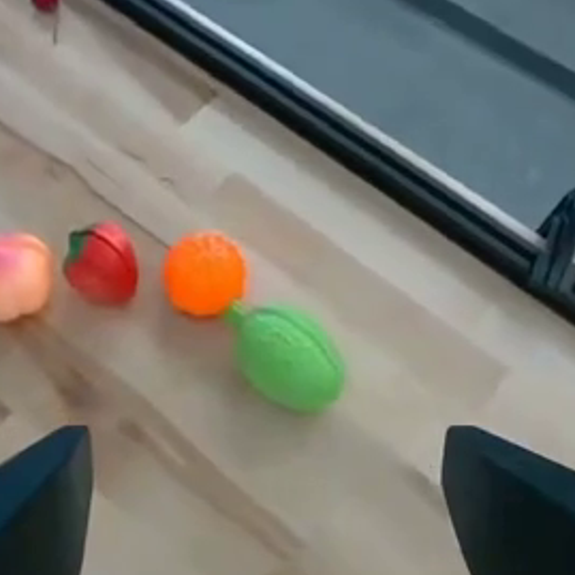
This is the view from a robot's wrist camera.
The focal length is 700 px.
Does the peach have to shift right or left so it's in the horizontal middle of the photo?
(a) right
(b) left
(a) right
Given that the peach won't move, must the orange near (204, 266) go left or right to reach it?
(a) left
(b) right
(a) left
To get to the peach in this view, which way must the green fruit near (289, 351) slide, left or right?
(a) left
(b) right
(a) left
